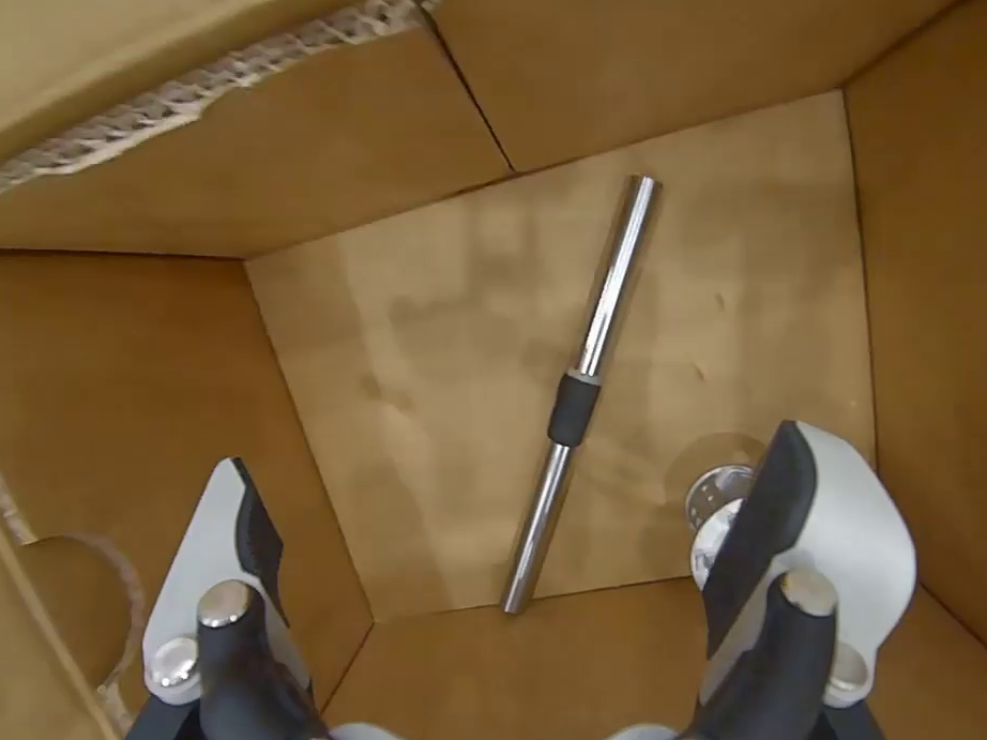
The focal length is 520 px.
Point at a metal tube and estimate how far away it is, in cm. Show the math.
Position in the image: (596, 343)
Edge pixels: (514, 614), (640, 175)
Span in the image = √((640 − 514)² + (614 − 175)²) = 457 px
Actual span ≈ 23.2 cm
Depth = focal length × actual span ÷ span in the image = 520 × 23.2 ÷ 457 = 26.4 cm
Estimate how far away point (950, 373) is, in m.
0.19
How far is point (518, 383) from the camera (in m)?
0.27
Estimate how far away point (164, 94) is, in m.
0.11
